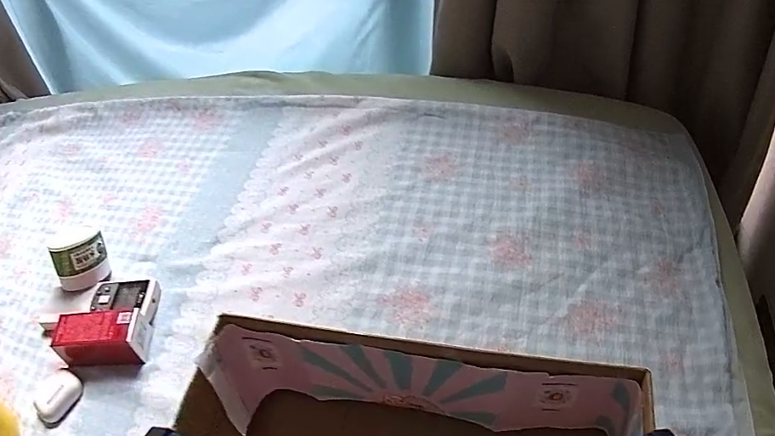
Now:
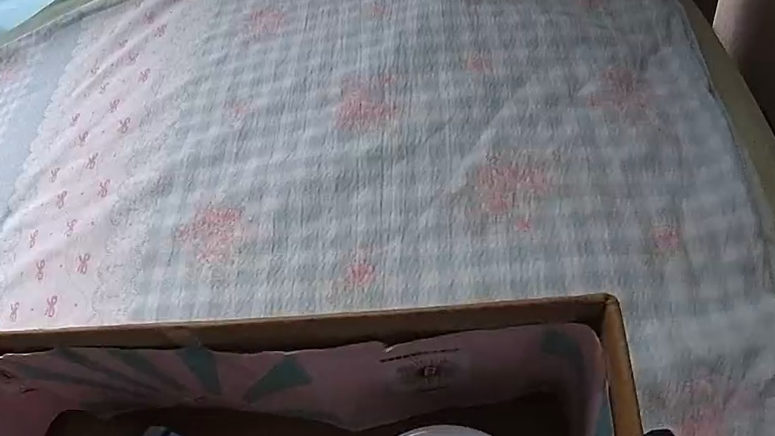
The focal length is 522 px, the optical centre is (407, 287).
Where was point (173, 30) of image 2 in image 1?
[368, 149]
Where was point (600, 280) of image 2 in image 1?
hidden
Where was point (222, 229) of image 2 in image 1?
[414, 305]
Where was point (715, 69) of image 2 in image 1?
[725, 267]
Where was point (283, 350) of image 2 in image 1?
[503, 369]
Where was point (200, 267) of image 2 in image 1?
[397, 325]
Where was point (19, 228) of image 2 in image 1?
[230, 256]
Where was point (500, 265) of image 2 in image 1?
hidden
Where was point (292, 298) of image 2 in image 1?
hidden
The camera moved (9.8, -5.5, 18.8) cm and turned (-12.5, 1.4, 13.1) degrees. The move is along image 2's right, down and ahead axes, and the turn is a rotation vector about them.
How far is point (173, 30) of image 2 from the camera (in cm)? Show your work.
Same point in image 1: (368, 149)
Lens distortion: too large to triangulate
Depth by eye ≈ 40.1 cm
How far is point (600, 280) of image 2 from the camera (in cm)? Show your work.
Same point in image 1: hidden, so can't triangulate
Depth by eye ≈ 24.7 cm
